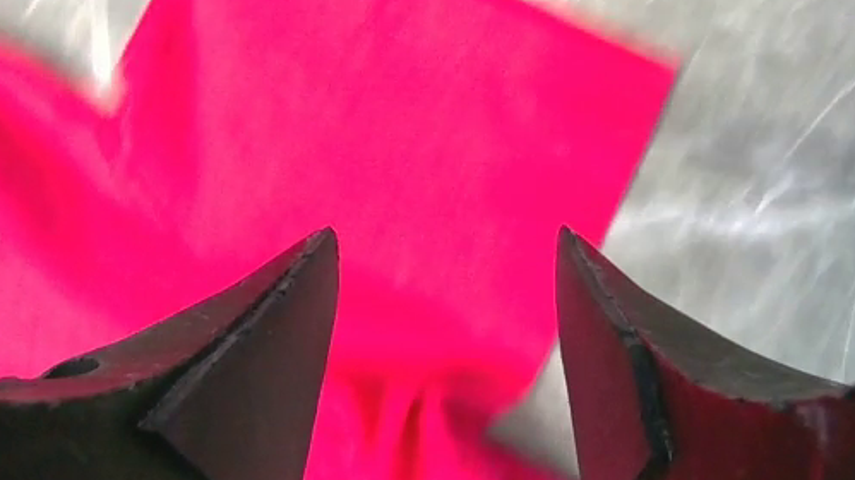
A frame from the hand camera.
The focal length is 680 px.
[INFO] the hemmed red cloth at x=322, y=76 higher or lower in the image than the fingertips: higher
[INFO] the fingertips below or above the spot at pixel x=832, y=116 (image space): below
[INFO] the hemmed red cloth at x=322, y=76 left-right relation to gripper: left
